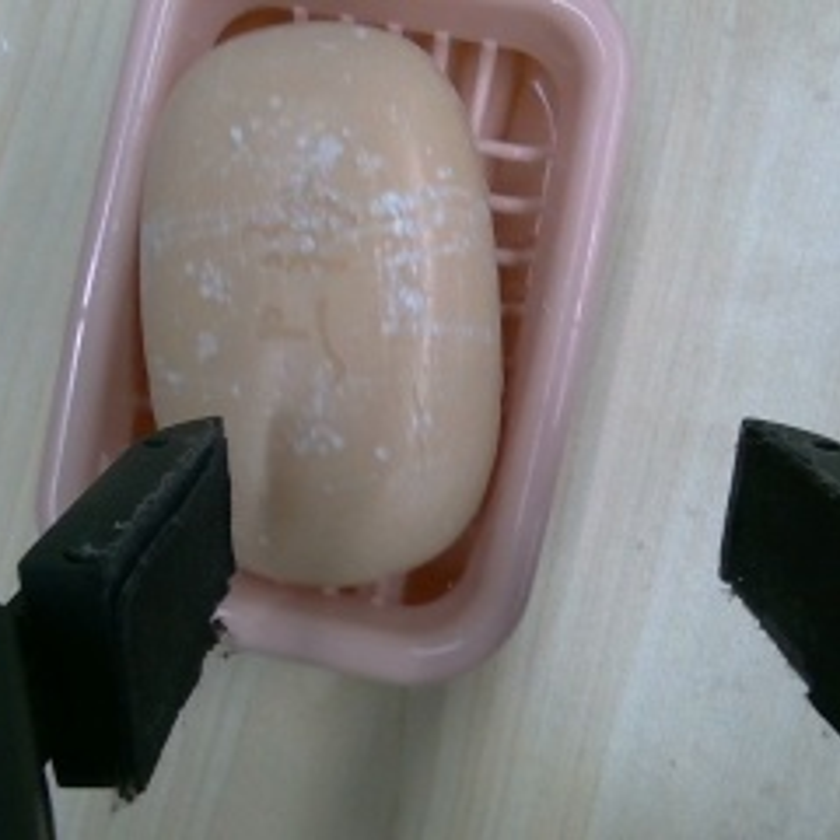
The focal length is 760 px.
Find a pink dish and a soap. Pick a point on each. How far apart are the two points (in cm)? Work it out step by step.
Pink dish: at (582, 334), depth ≈ 12.4 cm
Soap: at (320, 299), depth ≈ 11.2 cm
Gap in the image plane ≈ 4.1 cm
Depth gap = 12.4 - 11.2 = 1.2 cm
Total distance = sqrt(gap in the image plane^2 + depth gap^2) = sqrt(4.1^2 + 1.2^2) = 4.3 cm
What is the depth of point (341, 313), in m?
0.111
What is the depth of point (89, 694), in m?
0.067
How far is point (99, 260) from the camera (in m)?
0.131
